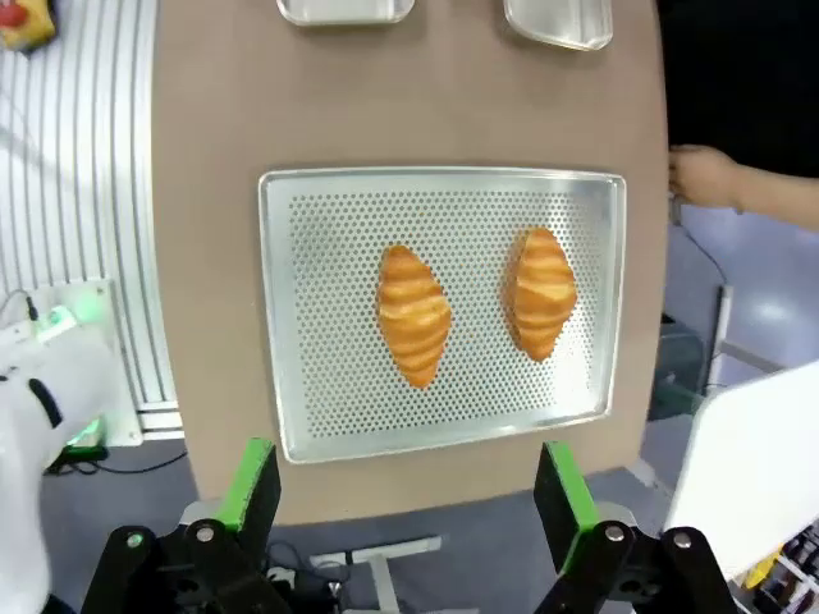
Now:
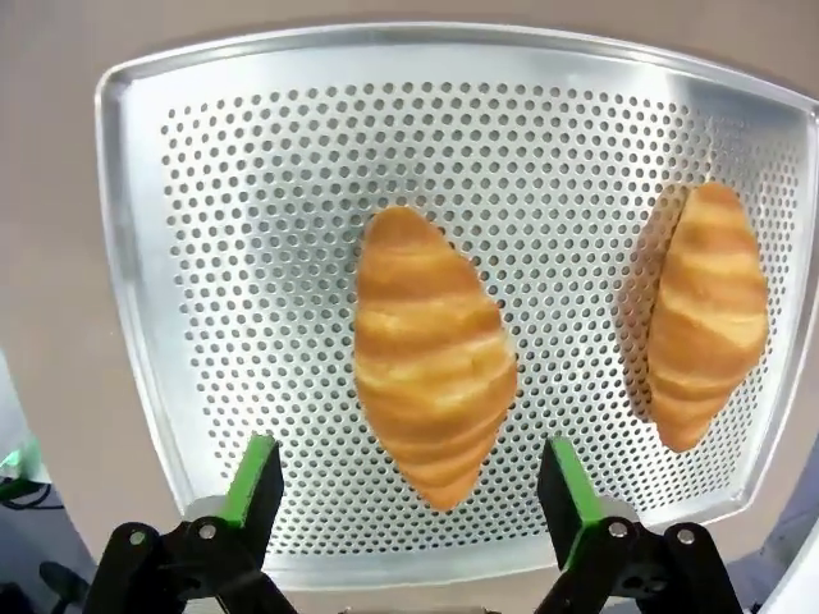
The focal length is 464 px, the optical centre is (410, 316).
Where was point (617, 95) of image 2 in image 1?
[492, 192]
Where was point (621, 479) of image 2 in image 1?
[510, 378]
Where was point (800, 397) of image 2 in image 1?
[628, 343]
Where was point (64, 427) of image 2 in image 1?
[203, 365]
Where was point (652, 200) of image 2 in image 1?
[510, 238]
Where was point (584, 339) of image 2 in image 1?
[482, 304]
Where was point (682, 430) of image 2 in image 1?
[537, 347]
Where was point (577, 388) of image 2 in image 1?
[481, 329]
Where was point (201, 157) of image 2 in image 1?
[310, 221]
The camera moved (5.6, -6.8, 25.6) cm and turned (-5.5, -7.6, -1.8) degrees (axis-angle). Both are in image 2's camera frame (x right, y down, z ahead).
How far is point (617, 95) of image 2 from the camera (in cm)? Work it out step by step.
Match in image 1: (492, 192)
Lens distortion: too large to triangulate
Estimated depth ≈ 18.4 cm
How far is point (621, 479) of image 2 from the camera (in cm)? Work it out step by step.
Match in image 1: (510, 378)
Lens distortion: too large to triangulate
Estimated depth ≈ 25.7 cm
